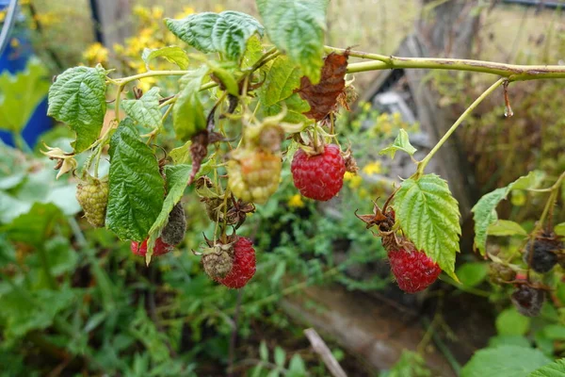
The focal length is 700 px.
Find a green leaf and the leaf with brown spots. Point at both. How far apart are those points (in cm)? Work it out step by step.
Green leaf: at (133, 185), depth ≈ 25.8 cm
Leaf with brown spots: at (325, 87), depth ≈ 24.4 cm
Difference in the image plane ≈ 7.8 cm
Depth difference = 25.8 - 24.4 = 1.4 cm
Distance = √(difference in the image plane² + depth difference²) = √(7.8² + 1.4²) = 7.9 cm
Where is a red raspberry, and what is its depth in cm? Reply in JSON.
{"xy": [318, 172], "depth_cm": 26.0}
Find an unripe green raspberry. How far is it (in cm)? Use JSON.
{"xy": [253, 174], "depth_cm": 21.5}
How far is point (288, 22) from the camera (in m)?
0.22
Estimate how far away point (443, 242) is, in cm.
26.4
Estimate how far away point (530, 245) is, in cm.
35.4
